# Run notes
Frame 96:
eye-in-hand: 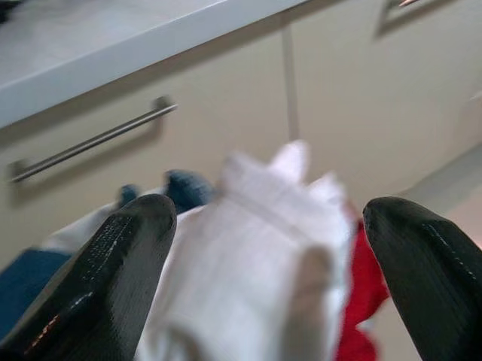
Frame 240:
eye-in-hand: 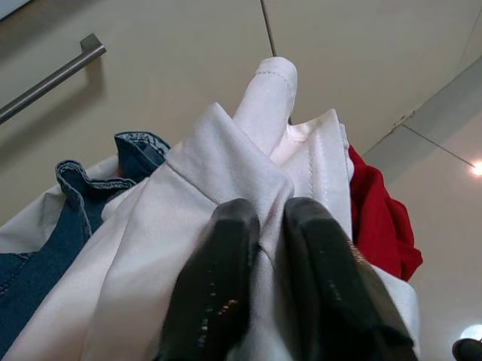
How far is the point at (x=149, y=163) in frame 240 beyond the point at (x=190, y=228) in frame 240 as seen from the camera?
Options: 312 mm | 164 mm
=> 164 mm
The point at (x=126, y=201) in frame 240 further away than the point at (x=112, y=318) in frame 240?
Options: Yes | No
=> Yes
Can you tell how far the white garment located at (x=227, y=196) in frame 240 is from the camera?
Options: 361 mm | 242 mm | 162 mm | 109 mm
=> 109 mm
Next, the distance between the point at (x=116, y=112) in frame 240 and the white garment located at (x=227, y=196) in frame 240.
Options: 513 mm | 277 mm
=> 277 mm
